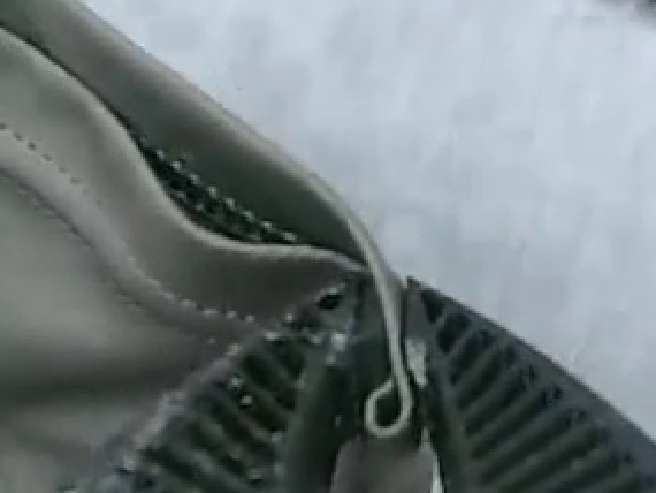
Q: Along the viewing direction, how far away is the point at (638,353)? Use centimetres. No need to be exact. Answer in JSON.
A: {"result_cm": 28}
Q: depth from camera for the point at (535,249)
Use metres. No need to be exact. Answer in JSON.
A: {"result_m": 0.29}
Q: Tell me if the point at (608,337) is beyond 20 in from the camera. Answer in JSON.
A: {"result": false}
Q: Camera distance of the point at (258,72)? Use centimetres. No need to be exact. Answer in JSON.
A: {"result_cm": 29}
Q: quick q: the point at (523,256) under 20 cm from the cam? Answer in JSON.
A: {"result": false}
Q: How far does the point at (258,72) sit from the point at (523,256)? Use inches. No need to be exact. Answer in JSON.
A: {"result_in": 4}
